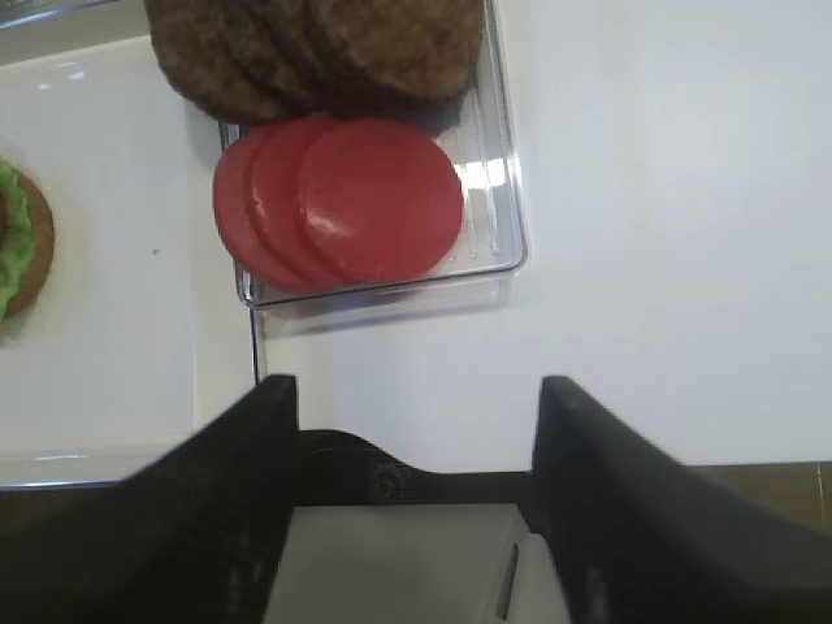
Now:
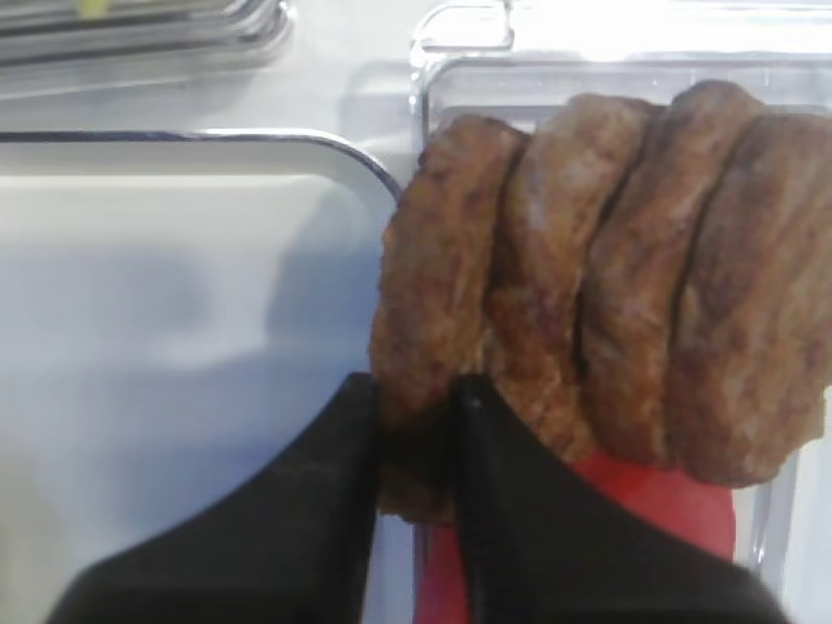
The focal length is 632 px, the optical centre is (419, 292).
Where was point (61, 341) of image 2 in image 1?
[96, 130]
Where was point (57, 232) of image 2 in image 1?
[95, 76]
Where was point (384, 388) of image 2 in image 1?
moved
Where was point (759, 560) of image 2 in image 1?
[490, 222]
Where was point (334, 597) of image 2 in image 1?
on the gripper
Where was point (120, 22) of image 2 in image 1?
out of view
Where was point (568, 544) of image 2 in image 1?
on the gripper
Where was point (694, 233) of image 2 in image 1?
out of view
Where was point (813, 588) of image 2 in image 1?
[536, 241]
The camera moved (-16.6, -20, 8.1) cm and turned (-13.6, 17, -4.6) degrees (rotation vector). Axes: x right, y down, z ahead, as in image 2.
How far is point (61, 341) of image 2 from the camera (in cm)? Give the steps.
Same point in image 1: (96, 130)
Lens distortion: small
Without the rotation = (96, 130) rotated by (13.6, -17, 4.6) degrees = (-229, -159)
Shift in y = -159 − 341 = -500 px
Pixels from centre = -159 − 292 = -451 px
Depth = (focal length × move down − pixels from centre × move ahead) / shift = (632 × (-20) − (-451) × 8.1) / (-500) = (-12640 − (-3653.1)) / (-500) = -8986.9 / (-500) = 18.0 cm
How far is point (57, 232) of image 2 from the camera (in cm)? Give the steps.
Same point in image 1: (95, 76)
Lens distortion: small
Without the rotation = (95, 76) rotated by (13.6, -17, 4.6) degrees = (-240, -246)
Shift in y = -246 − 232 = -478 px
Pixels from centre = -246 − 292 = -538 px
Depth = (focal length × move down − pixels from centre × move ahead) / shift = (632 × (-20) − (-538) × 8.1) / (-478) = (-12640 − (-4357.8)) / (-478) = -8282.2 / (-478) = 17.3 cm
